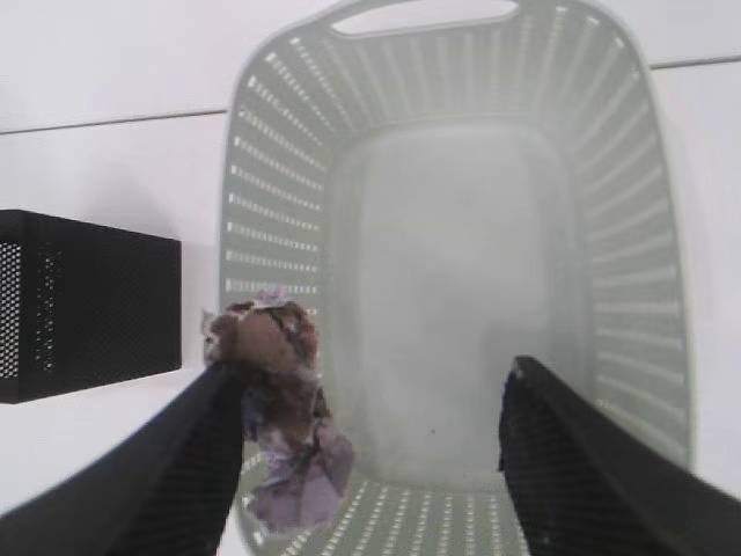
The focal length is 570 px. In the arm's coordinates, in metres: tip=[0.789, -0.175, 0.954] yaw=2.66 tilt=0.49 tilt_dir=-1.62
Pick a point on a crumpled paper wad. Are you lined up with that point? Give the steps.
Crumpled paper wad: at (280, 400)
Going straight down, the gripper lands at: (432, 311)
Error right in the image: about -0.018 m
Error up in the image: about -0.005 m
Image right, in the arm's axes = (cos(yaw), sin(yaw)) = (cos(2.66), sin(2.66)) = (-0.886, 0.463)
Image up, in the arm's axes = (-sin(yaw), cos(yaw)) = (-0.463, -0.886)
Move = error right * image right + error up * image up = -0.018 * (-0.886, 0.463) + (-0.005) * (-0.463, -0.886) = (0.018, -0.004) m
New position = tip + move = (0.789, -0.175) + (0.018, -0.004) = (0.807, -0.179) m
Length of the move = sqrt(0.018^2 + (-0.004)^2) = 0.018 m
Lined up (within 0.02 m)? 0.018 < 0.02, so yes
